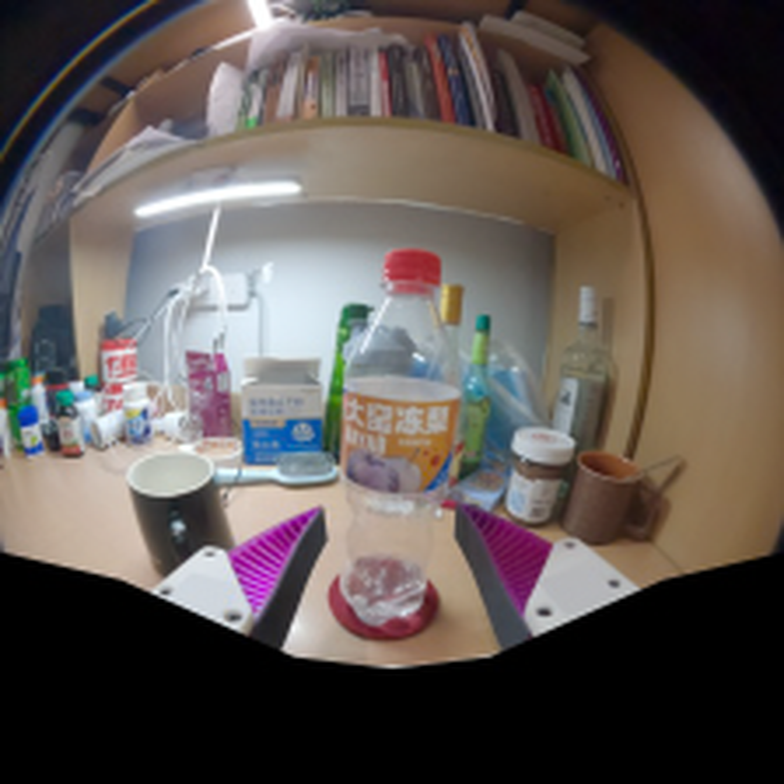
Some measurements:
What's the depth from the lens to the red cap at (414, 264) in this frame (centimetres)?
~14.8 cm.
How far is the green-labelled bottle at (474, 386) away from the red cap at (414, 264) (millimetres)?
~287 mm.
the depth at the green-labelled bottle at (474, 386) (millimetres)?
~411 mm.
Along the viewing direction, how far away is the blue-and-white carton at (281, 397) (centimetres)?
~43.9 cm.
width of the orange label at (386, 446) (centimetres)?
~5.2 cm.
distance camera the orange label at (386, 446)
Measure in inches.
~5.5 in.
